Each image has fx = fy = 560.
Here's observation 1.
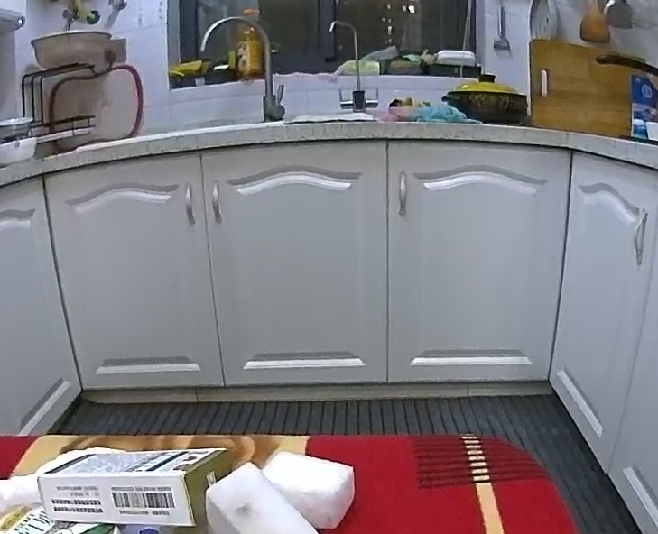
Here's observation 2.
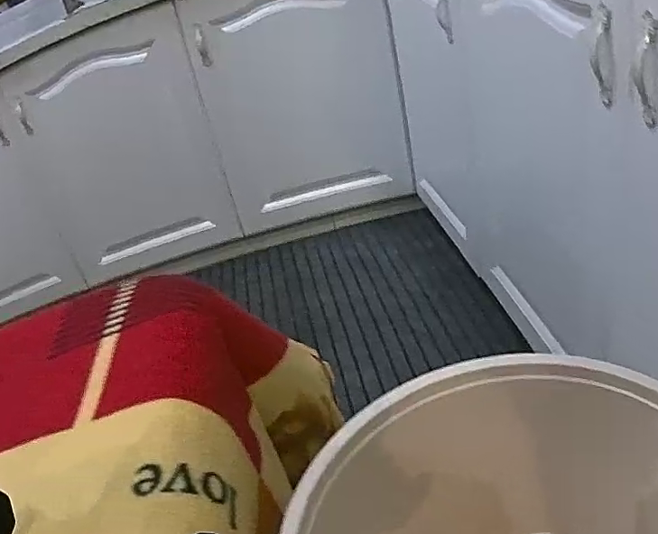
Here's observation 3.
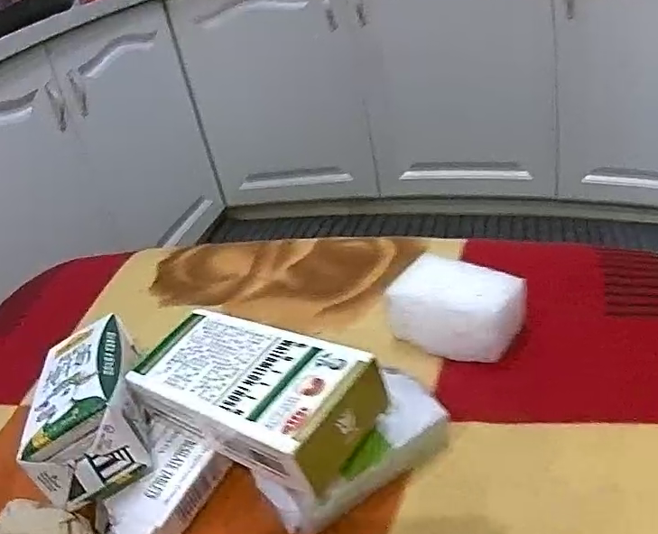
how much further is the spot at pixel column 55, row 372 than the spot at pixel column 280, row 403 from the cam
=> approx. 0.06 m
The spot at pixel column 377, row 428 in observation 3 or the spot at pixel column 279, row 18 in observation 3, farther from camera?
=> the spot at pixel column 279, row 18 in observation 3
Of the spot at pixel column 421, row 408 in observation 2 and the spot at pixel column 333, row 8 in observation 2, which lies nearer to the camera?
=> the spot at pixel column 421, row 408 in observation 2
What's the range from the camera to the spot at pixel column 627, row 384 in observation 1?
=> approx. 1.00 m
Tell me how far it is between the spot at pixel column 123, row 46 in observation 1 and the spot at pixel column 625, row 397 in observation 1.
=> approx. 1.89 m
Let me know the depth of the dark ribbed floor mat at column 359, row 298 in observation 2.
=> approx. 1.22 m
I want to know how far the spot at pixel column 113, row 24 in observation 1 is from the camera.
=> approx. 1.78 m
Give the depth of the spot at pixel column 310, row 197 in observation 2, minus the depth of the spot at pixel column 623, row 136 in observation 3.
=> 0.27 m
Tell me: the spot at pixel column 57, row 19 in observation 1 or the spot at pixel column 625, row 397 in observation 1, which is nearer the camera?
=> the spot at pixel column 625, row 397 in observation 1
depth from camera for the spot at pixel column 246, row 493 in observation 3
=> approx. 0.22 m
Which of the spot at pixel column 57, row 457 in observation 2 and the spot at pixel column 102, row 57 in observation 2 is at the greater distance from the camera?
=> the spot at pixel column 102, row 57 in observation 2
